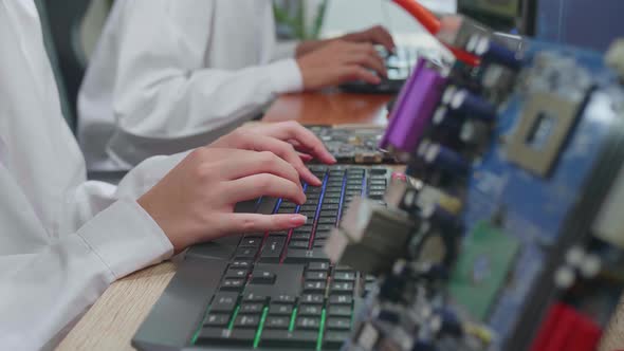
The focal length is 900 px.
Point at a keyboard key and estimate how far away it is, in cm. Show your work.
Location: (226, 336)
Endpoints: (198, 336), (254, 336)
Span in pixels = 254 − 198 = 56 px
True span ≈ 3.5 cm
Depth = focal length × true span / span in pixels = 900 × 3.5 / 56 = 56.2 cm
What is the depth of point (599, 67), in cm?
45.2
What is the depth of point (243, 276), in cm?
62.3
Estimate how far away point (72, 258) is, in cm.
66.8
